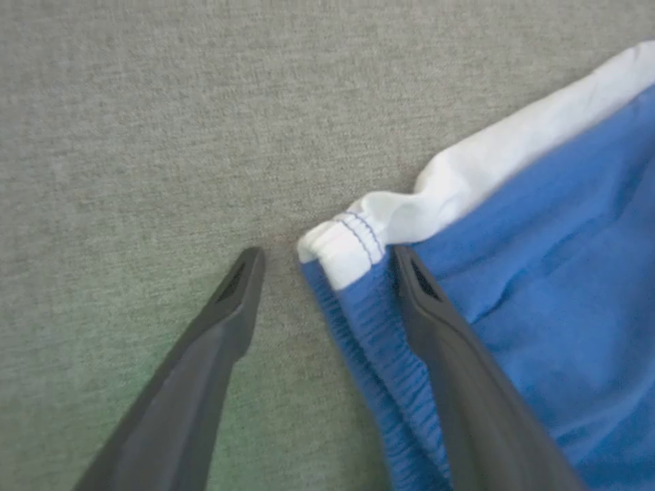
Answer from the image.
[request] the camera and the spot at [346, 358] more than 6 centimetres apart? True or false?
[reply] True.
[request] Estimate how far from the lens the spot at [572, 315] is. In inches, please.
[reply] The spot at [572, 315] sits about 4.4 inches away.
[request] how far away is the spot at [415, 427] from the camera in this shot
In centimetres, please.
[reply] 10.1 centimetres, roughly.
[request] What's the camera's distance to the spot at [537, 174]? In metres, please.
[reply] About 0.110 metres.
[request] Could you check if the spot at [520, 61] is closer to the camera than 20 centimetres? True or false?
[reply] True.
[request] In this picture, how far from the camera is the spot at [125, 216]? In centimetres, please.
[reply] 9.1 centimetres, roughly.
